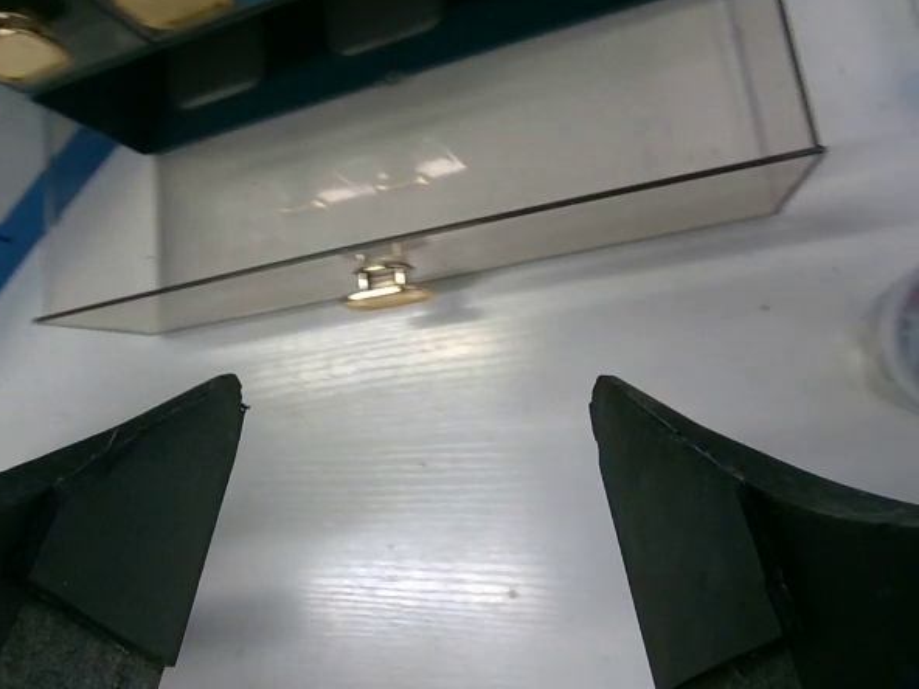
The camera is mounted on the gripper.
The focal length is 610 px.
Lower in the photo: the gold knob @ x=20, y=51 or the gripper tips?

the gripper tips

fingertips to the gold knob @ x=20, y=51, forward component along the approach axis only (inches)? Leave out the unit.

5.9

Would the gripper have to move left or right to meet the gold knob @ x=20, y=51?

left

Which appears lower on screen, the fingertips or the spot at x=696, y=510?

the spot at x=696, y=510

